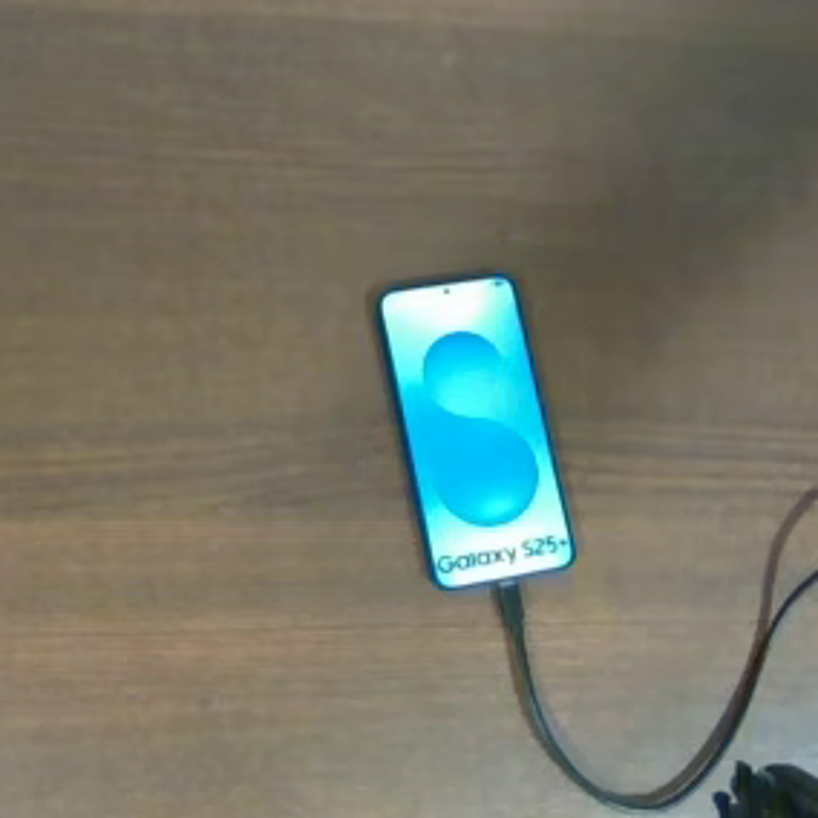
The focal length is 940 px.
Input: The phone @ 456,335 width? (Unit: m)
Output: About 0.077 m.
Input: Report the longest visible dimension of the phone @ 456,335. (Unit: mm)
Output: I'd put the phone @ 456,335 at 160 mm.
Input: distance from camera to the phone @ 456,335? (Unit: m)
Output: Around 0.492 m.
